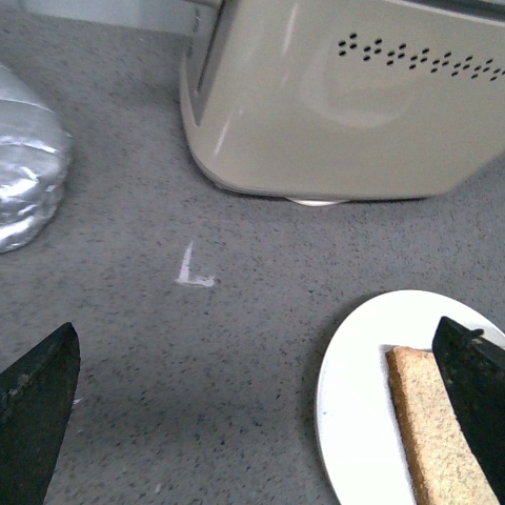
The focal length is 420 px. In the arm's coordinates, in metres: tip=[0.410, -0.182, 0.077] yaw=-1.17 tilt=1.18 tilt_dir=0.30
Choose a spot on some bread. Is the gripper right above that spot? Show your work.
Bread: at (430, 468)
Going straight down, the gripper lands at: (152, 465)
Error right in the image ≈ 0.168 m
Error up in the image ≈ 0.004 m
Image right, in the arm's axes = (cos(yaw), sin(yaw)) = (cos(-1.17), sin(-1.17)) = (0.390, -0.921)
Image up, in the arm's axes = (-sin(yaw), cos(yaw)) = (0.921, 0.390)
Move = error right * image right + error up * image up = 0.168 * (0.390, -0.921) + 0.004 * (0.921, 0.390) = (0.069, -0.153) m
Goal = tip + move = (0.410, -0.182) + (0.069, -0.153) = (0.479, -0.335) m
Distance to move = sqrt(0.069^2 + (-0.153)^2) = 0.168 m
Lined up (within 0.02 m)? 0.168 >= 0.02, so no
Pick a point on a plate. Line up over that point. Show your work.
Plate: at (356, 425)
Going straight down, the gripper lands at: (152, 465)
Error right in the image ≈ 0.127 m
Error up in the image ≈ 0.029 m
Image right, in the arm's axes = (cos(yaw), sin(yaw)) = (cos(-1.17), sin(-1.17)) = (0.390, -0.921)
Image up, in the arm's axes = (-sin(yaw), cos(yaw)) = (0.921, 0.390)
Move = error right * image right + error up * image up = 0.127 * (0.390, -0.921) + 0.029 * (0.921, 0.390) = (0.076, -0.106) m
Goal = tip + move = (0.410, -0.182) + (0.076, -0.106) = (0.486, -0.288) m
Distance to move = sqrt(0.076^2 + (-0.106)^2) = 0.130 m
Lined up before the move (within 0.02 m)? 0.130 >= 0.02, so no
